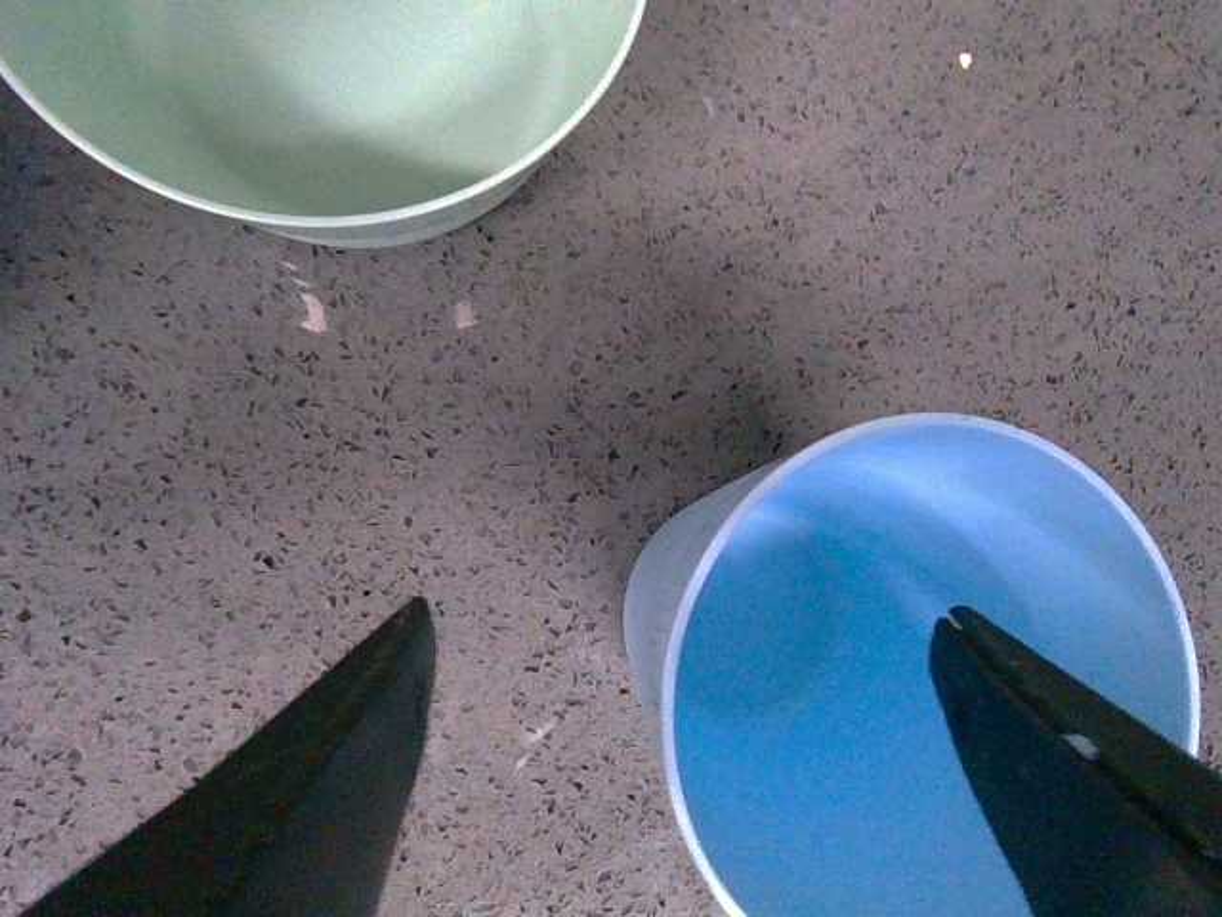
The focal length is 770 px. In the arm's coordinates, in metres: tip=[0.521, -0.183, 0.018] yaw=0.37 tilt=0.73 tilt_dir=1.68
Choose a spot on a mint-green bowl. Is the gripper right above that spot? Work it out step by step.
Mint-green bowl: pixel (325, 94)
Spot straight below the gripper: (676, 629)
Offset right in the image ≈ -0.060 m
Offset up in the image ≈ 0.113 m
Image right, in the arm's axes = (cos(yaw), sin(yaw)) = (cos(0.37), sin(0.37)) = (0.932, 0.362)
Image up, in the arm's axes = (-sin(yaw), cos(yaw)) = (-0.362, 0.932)
Move = offset right * image right + offset up * image up = -0.060 * (0.932, 0.362) + 0.113 * (-0.362, 0.932) = (-0.097, 0.084) m
Target = tip + move = (0.521, -0.183) + (-0.097, 0.084) = (0.424, -0.099) m
Length of the move = sqrt((-0.097)^2 + 0.084^2) = 0.128 m
Lined up (within 0.02 m)? 0.128 >= 0.02, so no
